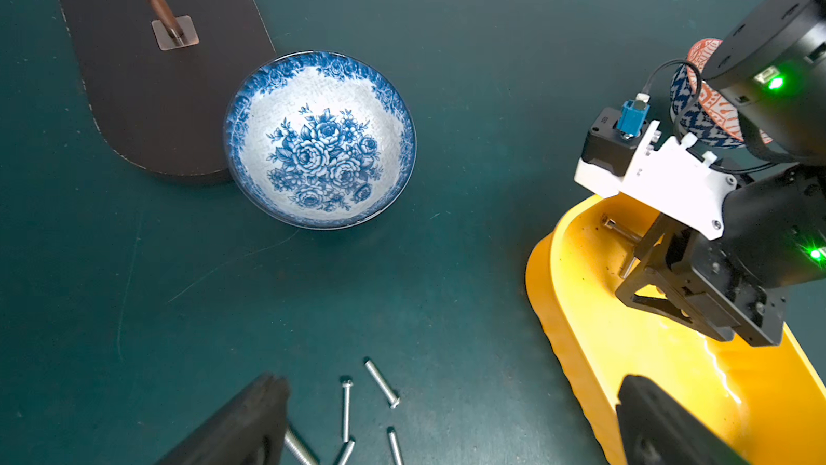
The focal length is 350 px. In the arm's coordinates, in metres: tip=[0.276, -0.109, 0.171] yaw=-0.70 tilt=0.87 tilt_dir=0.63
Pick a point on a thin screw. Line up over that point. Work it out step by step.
Thin screw: pixel (370, 365)
Where the gripper would land: (391, 364)
Gap right in the image ≈ -0.014 m
Gap up in the image ≈ 0.000 m
Image right, in the arm's axes = (cos(yaw), sin(yaw)) = (cos(-0.70), sin(-0.70)) = (0.765, -0.644)
Image up, in the arm's axes = (-sin(yaw), cos(yaw)) = (0.644, 0.765)
Move = gap right × image right + gap up × image up = -0.014 × (0.765, -0.644) + 0.000 × (0.644, 0.765) = (-0.011, 0.009) m
New position = tip + move = (0.276, -0.109) + (-0.011, 0.009) = (0.265, -0.100) m
Distance to move = √((-0.011)² + 0.009²) = 0.014 m
Lined up to begin with (within 0.02 m)? 0.014 < 0.02, so yes
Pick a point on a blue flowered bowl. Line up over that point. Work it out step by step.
Blue flowered bowl: pixel (319, 129)
Where the gripper would land: (391, 364)
Gap right in the image ≈ -0.066 m
Gap up in the image ≈ 0.154 m
Image right, in the arm's axes = (cos(yaw), sin(yaw)) = (cos(-0.70), sin(-0.70)) = (0.765, -0.644)
Image up, in the arm's axes = (-sin(yaw), cos(yaw)) = (0.644, 0.765)
Move = gap right × image right + gap up × image up = -0.066 × (0.765, -0.644) + 0.154 × (0.644, 0.765) = (0.049, 0.160) m
New position = tip + move = (0.276, -0.109) + (0.049, 0.160) = (0.325, 0.051) m
Distance to move = √(0.049² + 0.160²) = 0.167 m
Lined up to begin with (within 0.02 m)? 0.167 ≥ 0.02, so no
